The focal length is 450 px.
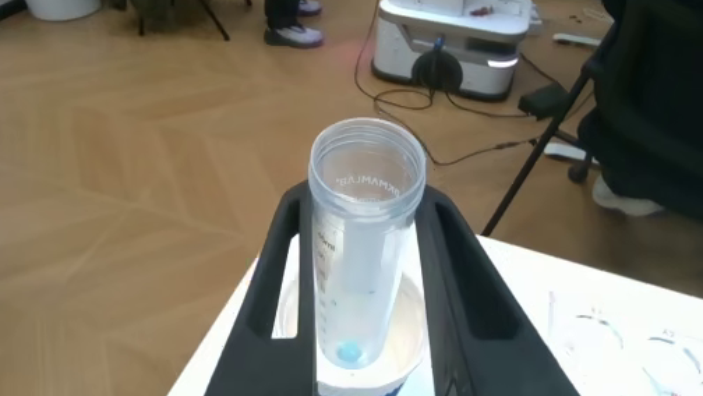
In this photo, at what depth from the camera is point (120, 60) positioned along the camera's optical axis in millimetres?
1956

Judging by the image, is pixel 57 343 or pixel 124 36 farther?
pixel 124 36

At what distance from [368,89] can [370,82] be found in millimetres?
53

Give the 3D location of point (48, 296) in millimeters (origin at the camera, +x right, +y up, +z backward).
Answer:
(-778, -251, -1096)

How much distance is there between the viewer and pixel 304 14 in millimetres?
2339

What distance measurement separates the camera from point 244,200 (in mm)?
1380

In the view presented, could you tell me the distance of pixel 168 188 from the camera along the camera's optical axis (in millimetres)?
1399

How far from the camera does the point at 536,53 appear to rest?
2.178 meters

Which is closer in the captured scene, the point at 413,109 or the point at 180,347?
the point at 180,347

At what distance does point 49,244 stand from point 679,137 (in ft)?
4.960

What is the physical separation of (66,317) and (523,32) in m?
1.699

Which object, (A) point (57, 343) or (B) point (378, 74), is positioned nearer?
(A) point (57, 343)

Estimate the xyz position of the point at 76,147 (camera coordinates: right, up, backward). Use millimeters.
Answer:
(-961, 178, -1520)

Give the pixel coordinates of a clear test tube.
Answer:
(367, 247)

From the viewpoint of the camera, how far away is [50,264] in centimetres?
116.4

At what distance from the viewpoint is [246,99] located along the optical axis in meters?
1.774

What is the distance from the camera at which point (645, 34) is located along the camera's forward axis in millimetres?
799

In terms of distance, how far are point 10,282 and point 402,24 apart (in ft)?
5.035
